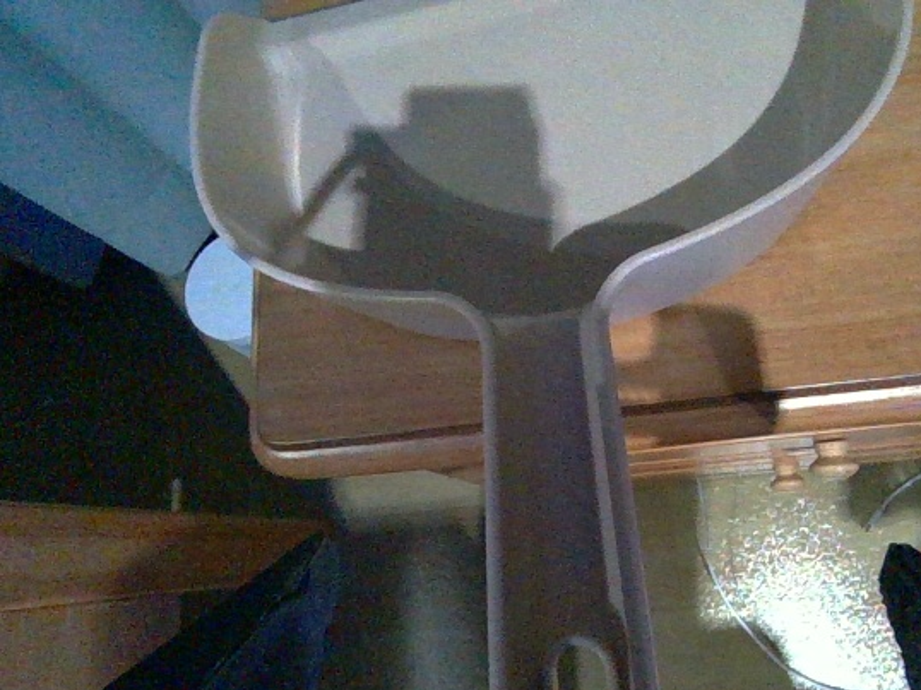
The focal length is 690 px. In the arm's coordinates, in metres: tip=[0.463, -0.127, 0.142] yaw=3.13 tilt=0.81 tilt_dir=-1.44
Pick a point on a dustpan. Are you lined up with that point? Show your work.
Dustpan: pixel (548, 120)
Going straight down, the gripper lands at: (613, 577)
Offset right in the image ≈ -0.025 m
Offset up in the image ≈ 0.163 m
Image right, in the arm's axes = (cos(yaw), sin(yaw)) = (cos(3.13), sin(3.13)) = (-1.000, 0.012)
Image up, in the arm's axes = (-sin(yaw), cos(yaw)) = (-0.012, -1.000)
Move = offset right × image right + offset up × image up = -0.025 × (-1.000, 0.012) + 0.163 × (-0.012, -1.000) = (0.023, -0.163) m
New position = tip + move = (0.463, -0.127) + (0.023, -0.163) = (0.486, -0.290) m
Length of the move = √(0.023² + (-0.163)²) = 0.165 m
Lined up (within 0.02 m)? 0.165 ≥ 0.02, so no
